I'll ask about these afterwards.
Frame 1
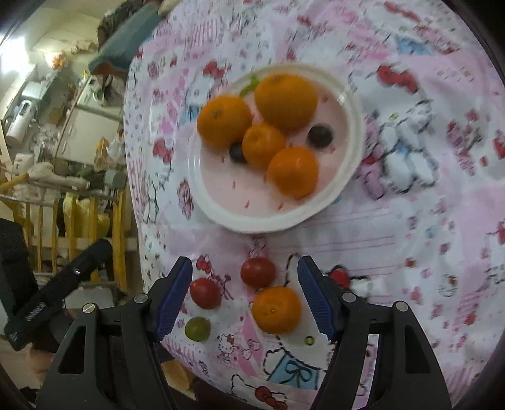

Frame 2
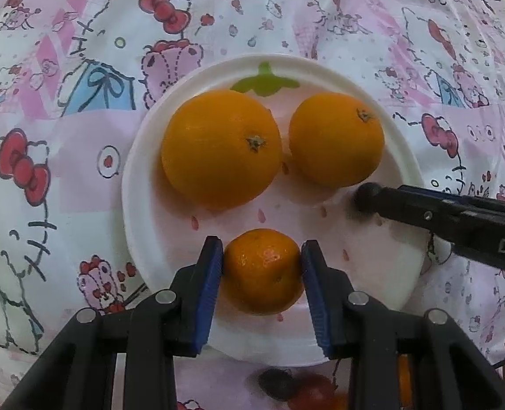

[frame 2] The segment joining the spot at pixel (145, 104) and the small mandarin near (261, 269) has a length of 4.8 in.
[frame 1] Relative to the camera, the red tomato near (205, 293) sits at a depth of 7.7 in.
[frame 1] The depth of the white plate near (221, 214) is 7.5 in.
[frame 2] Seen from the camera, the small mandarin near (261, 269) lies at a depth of 4.5 in.
